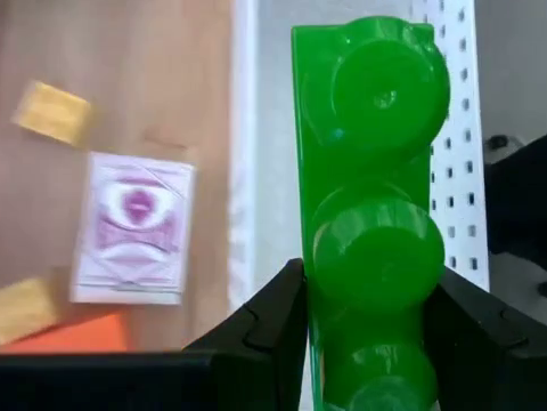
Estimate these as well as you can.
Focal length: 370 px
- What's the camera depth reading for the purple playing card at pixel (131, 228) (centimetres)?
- The depth of the purple playing card at pixel (131, 228) is 25cm.
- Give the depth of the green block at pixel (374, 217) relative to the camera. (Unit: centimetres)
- The green block at pixel (374, 217) sits 7cm from the camera.
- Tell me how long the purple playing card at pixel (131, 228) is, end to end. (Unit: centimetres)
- Along its longest axis, the purple playing card at pixel (131, 228) measures 10cm.
